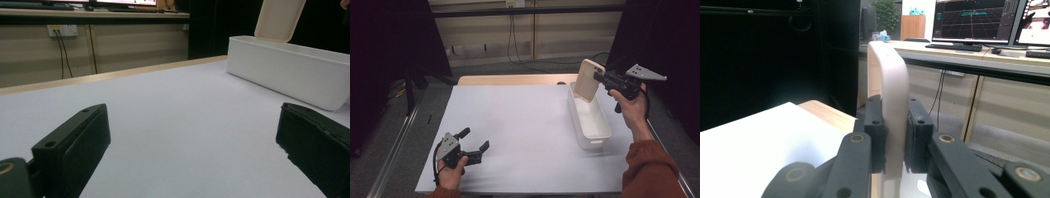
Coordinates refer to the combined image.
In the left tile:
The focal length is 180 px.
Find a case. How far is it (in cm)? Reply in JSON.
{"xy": [278, 19], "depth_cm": 38.9}
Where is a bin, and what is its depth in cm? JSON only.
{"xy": [289, 74], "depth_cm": 37.2}
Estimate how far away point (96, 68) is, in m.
1.459
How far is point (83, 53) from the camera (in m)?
1.349
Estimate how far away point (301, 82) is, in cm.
35.8
